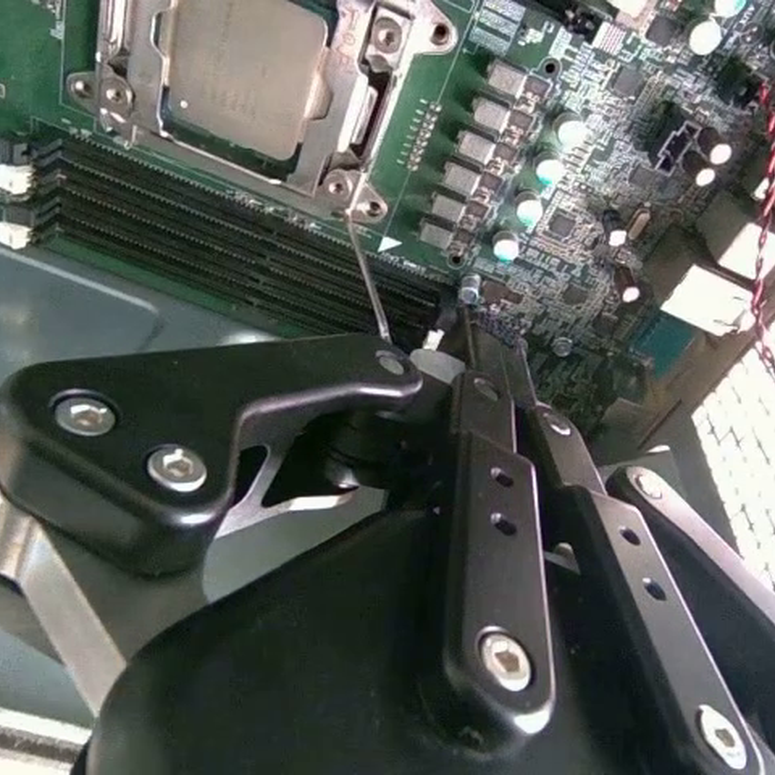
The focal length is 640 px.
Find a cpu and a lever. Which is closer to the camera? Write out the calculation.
Cpu: at (251, 73), depth ≈ 17.8 cm
Lever: at (375, 301), depth ≈ 21.9 cm
Comparison: 17.8 < 21.9
Closer: cpu
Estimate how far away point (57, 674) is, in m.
0.13
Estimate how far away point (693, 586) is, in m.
0.10
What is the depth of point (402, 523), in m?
0.09
